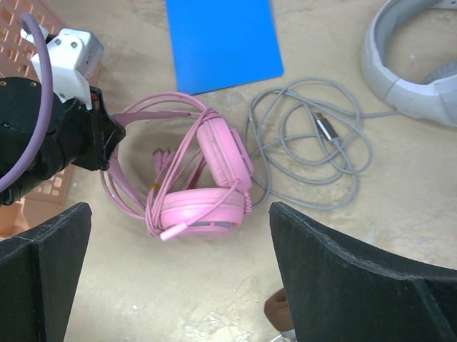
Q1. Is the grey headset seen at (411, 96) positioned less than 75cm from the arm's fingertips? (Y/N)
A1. Y

